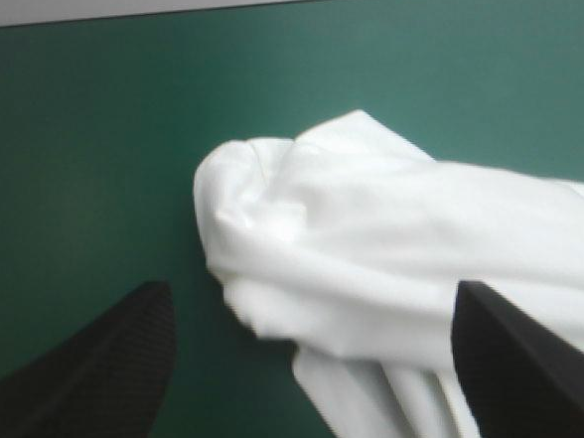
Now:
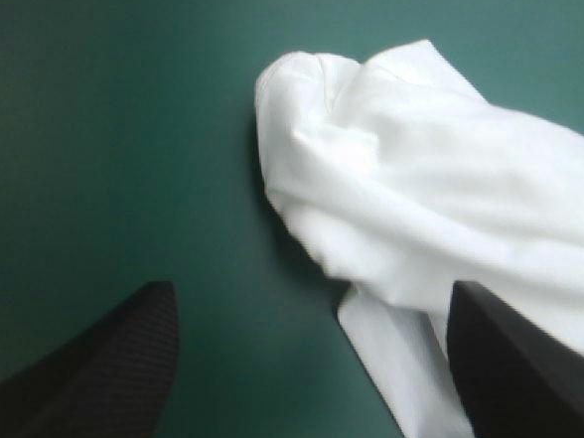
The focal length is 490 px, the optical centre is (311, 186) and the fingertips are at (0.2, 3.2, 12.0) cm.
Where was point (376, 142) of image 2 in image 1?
[303, 210]
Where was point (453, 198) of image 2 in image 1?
[379, 251]
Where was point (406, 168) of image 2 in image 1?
[331, 230]
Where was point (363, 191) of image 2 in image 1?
[286, 257]
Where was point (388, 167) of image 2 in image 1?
[314, 232]
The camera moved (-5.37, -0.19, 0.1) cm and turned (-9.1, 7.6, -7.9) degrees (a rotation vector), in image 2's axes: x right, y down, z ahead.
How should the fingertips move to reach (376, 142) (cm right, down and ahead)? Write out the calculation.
Match in image 1: (303, 210)
Lens distortion: small
Without the rotation = (303, 210) rotated by (9.1, -7.6, 7.9) degrees = (239, 126)
Shift in x = 239 - 376 = -137 px
Pixels from centre = 239 - 311 = -72 px
Depth = (focal length × move right - pixels from centre × move ahead) / shift = (490 × (-5.37) - (-72) × 0.1) / (-137) = (-2631.3 - (-7.2)) / (-137) = -2624.1 / (-137) = 19.2 cm
Right of the camera = (x - centre x) × depth / focal length = (376 - 311) × 19.2 / 490 = 2.5 cm
Down from the camera = (y - centre y) × depth / focal length = (142 - 186) × 19.2 / 490 = -1.7 cm
From the fingertips = (right, down, depth) - fingertips = (2.5, -1.7, 19.2) - (0.2, 3.2, 12.0) = (2.3, -4.9, 7.2) cm
Between the fingers? no
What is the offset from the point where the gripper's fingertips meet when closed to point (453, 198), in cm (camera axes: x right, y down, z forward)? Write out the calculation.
Match in image 1: (379, 251)
Lens distortion: small
Without the rotation = (379, 251) rotated by (9.1, -7.6, 7.9) degrees = (309, 177)
Shift in x = 309 - 453 = -144 px
Pixels from centre = 309 - 311 = -2 px
Depth = (focal length × move right - pixels from centre × move ahead) / shift = (490 × (-5.37) - (-2) × 0.1) / (-144) = (-2631.3 - (-0.2)) / (-144) = -2631.1 / (-144) = 18.3 cm
Right of the camera = (x - centre x) × depth / focal length = (453 - 311) × 18.3 / 490 = 5.3 cm
Down from the camera = (y - centre y) × depth / focal length = (198 - 186) × 18.3 / 490 = 0.4 cm
From the fingertips = (right, down, depth) - fingertips = (5.3, 0.4, 18.3) - (0.2, 3.2, 12.0) = (5.1, -2.8, 6.3) cm
Between the fingers? no
